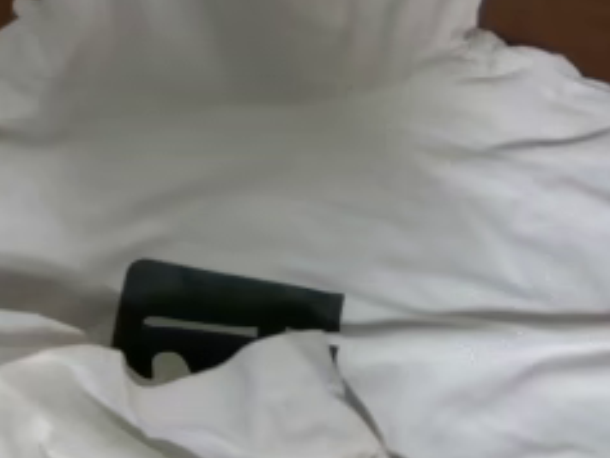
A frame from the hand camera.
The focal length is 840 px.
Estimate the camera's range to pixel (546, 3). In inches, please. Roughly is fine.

About 16 in

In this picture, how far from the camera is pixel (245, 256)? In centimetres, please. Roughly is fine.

About 33 cm

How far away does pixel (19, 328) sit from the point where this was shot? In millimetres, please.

About 293 mm

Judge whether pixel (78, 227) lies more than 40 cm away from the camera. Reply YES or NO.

NO

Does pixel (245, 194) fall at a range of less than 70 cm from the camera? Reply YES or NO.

YES

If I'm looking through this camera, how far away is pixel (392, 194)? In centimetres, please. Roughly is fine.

About 35 cm

